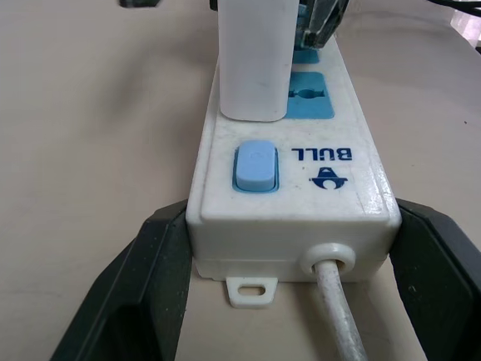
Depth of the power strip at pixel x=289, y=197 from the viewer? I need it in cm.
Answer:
8.9
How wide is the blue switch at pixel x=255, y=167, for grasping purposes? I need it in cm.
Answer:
1.2
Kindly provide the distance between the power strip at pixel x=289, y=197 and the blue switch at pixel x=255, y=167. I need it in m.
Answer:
0.012
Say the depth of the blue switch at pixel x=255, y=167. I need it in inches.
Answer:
3.6
